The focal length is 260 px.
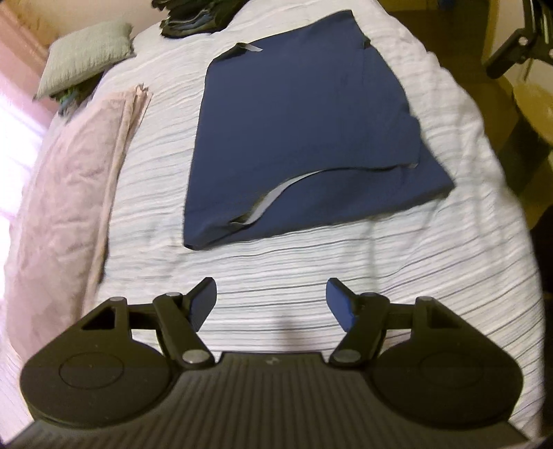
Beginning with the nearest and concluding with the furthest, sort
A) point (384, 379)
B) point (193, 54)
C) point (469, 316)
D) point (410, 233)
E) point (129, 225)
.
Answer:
point (384, 379)
point (469, 316)
point (410, 233)
point (129, 225)
point (193, 54)

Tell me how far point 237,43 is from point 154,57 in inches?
14.30

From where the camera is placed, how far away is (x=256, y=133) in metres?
0.344

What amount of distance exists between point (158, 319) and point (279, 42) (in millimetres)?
545

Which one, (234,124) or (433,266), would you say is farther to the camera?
(234,124)

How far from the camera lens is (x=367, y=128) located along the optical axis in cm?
28.5

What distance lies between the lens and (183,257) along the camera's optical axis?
12.55 inches

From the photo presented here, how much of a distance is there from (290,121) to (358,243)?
0.191 m

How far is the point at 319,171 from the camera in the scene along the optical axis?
0.286m

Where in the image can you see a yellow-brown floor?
[532,114]

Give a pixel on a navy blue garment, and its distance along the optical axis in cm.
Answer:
(297, 137), 31.6 cm

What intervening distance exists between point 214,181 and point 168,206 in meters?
0.091

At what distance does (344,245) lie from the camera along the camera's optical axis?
9.93 inches

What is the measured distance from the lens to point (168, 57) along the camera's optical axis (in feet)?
1.951

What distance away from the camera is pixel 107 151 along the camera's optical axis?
0.435m

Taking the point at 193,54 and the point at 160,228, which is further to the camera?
the point at 193,54

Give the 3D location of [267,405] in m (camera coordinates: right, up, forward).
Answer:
(-0.002, -0.038, 0.046)

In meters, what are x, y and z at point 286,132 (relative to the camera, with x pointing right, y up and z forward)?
(0.014, 0.125, 0.326)

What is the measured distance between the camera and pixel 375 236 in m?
0.246
